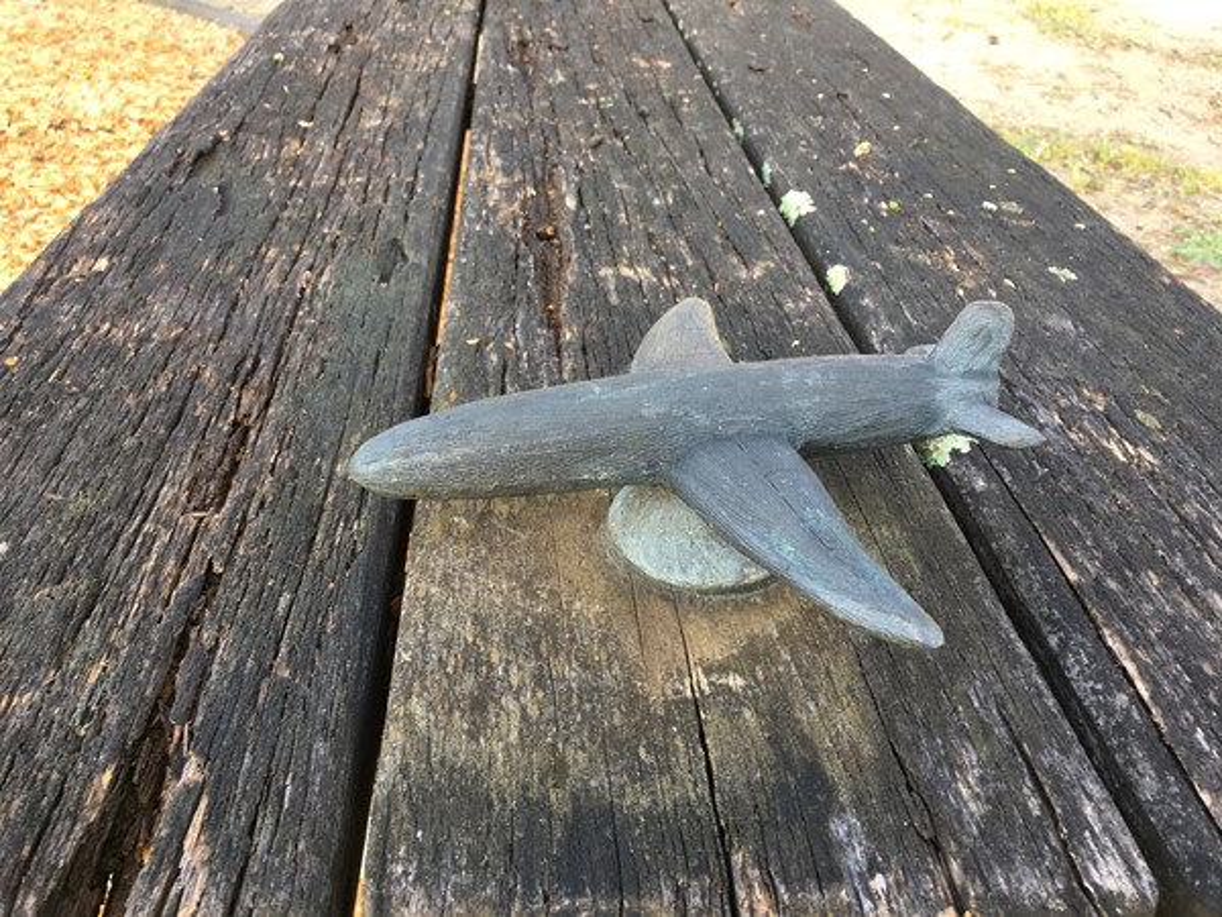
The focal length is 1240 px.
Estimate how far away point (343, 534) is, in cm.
40.6
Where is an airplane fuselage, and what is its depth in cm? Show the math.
Pixel: (656, 422)
Opposite edges: (351, 465), (968, 380)
Apparent span = sqrt((968 - 351)^2 + (465 - 380)^2) = 623 px
Actual span: about 19.1 cm
Depth = focal length * actual span / apparent span = 1240 * 19.1 / 623 = 38.0 cm
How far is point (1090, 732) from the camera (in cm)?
36.1
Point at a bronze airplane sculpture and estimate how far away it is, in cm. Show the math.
Pixel: (726, 447)
Opposite edges: (353, 459), (1037, 441)
Apparent span = sqrt((1037 - 353)^2 + (459 - 441)^2) = 684 px
Actual span: about 20.9 cm
Depth = focal length * actual span / apparent span = 1240 * 20.9 / 684 = 37.9 cm
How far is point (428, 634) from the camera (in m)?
0.37
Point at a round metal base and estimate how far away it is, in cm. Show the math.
Pixel: (677, 543)
Opposite edges: (612, 504), (756, 587)
Apparent span = sqrt((756 - 612)^2 + (587 - 504)^2) = 166 px
Actual span: about 5.3 cm
Depth = focal length * actual span / apparent span = 1240 * 5.3 / 166 = 39.6 cm
